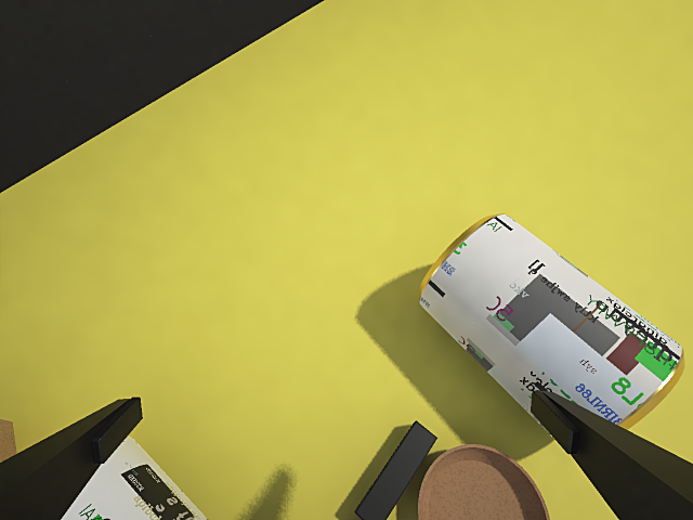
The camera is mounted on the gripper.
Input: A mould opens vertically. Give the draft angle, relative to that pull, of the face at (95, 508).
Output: 61 degrees
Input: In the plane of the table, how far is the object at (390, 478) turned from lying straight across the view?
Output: 51 degrees
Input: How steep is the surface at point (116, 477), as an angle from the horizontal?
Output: 51 degrees
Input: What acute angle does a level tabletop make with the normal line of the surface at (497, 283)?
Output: 62 degrees
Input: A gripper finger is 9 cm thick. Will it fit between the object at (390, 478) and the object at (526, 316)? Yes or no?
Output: no
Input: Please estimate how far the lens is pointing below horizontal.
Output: 58 degrees
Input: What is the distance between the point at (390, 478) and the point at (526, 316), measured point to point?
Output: 11 cm
